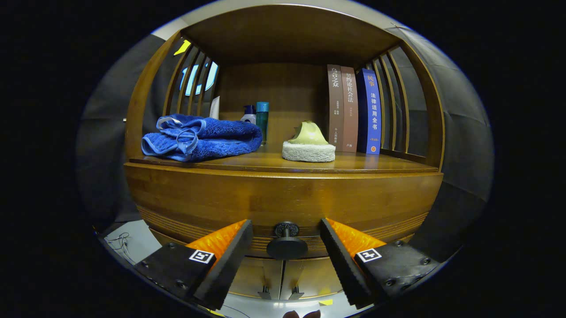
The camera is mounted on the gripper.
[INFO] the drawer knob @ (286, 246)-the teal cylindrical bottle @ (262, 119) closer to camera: the drawer knob
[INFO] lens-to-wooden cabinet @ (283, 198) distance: 0.131 m
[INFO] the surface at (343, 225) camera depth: 0.117 m
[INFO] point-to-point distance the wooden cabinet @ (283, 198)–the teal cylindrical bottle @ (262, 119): 0.322 m
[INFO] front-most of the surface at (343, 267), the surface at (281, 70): the surface at (343, 267)
